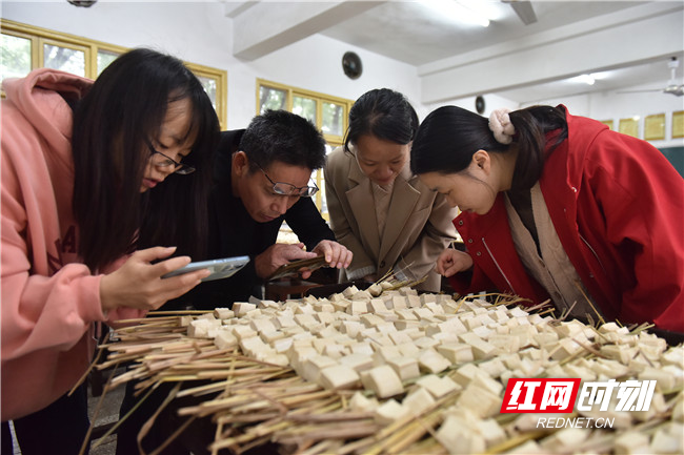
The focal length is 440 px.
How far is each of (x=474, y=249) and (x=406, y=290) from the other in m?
0.33

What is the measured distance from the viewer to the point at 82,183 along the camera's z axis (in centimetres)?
113

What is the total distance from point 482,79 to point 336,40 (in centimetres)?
281

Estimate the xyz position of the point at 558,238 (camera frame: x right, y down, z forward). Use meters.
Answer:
(0.73, 0.04, 1.49)

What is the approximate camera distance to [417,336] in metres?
1.10

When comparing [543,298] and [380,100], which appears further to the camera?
[380,100]

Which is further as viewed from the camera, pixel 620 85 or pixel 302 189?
pixel 620 85

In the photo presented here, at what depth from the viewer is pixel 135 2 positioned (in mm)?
5246

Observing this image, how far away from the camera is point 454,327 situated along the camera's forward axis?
3.75 ft

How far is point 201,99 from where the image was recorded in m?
1.31

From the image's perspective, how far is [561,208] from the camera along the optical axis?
1417 millimetres

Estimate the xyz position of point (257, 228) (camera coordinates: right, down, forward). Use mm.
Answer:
(-427, 5, 2221)

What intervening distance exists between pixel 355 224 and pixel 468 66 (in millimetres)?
6939

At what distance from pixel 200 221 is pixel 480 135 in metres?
1.01

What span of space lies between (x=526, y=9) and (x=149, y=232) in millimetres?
5964

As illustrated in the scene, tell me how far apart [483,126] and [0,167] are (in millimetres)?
1411

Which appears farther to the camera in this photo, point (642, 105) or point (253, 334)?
point (642, 105)

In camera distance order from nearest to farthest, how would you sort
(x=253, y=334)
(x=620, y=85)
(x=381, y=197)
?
(x=253, y=334), (x=381, y=197), (x=620, y=85)

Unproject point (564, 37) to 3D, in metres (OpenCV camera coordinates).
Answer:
(3.48, -2.98, 6.89)

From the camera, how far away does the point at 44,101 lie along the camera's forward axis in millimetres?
1139

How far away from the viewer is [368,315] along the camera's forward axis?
1.28m

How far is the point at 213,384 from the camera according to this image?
2.88ft

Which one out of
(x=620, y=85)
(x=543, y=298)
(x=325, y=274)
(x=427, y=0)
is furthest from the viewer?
(x=620, y=85)
